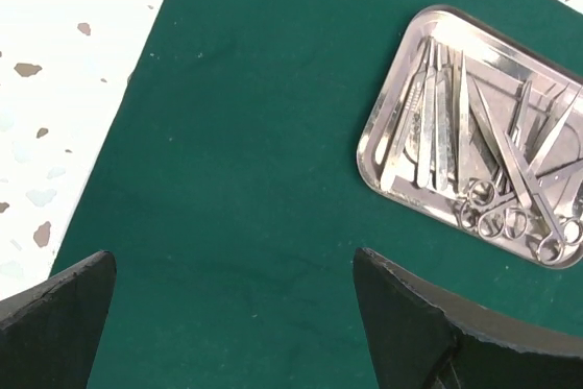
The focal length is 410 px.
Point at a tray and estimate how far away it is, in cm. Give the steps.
Location: (502, 70)
Endpoints: (457, 227), (533, 55)
Size in the image = √((533 − 457)² + (227 − 55)²) = 188 px
True size ≈ 16.9 cm
Distance = focal length × true size ÷ size in the image = 410 × 16.9 ÷ 188 = 36.9 cm
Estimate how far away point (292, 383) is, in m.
0.349
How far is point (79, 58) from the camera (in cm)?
30.6
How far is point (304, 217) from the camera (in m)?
0.339
